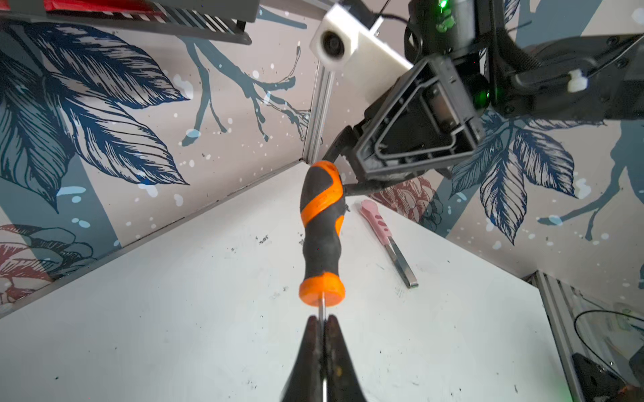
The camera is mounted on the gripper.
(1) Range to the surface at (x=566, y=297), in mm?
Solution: 530 mm.
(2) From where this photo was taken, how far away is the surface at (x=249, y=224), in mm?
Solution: 493 mm.
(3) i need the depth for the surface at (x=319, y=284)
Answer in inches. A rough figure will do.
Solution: 4 in.
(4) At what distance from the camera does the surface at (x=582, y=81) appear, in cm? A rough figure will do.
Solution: 16 cm.
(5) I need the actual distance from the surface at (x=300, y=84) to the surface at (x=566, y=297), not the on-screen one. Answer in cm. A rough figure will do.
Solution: 83 cm.
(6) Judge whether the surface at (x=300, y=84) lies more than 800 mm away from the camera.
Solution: Nope.
